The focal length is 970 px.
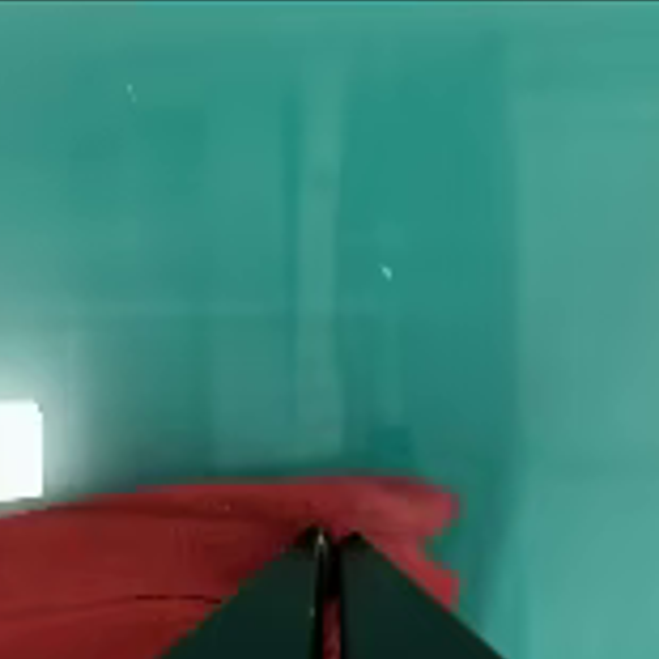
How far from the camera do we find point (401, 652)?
0.119 meters

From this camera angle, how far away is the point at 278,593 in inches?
5.35

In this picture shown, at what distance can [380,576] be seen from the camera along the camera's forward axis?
14.5 centimetres

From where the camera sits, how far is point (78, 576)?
0.728 feet

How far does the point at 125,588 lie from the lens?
0.728 ft

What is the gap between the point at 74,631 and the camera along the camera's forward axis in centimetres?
21.9
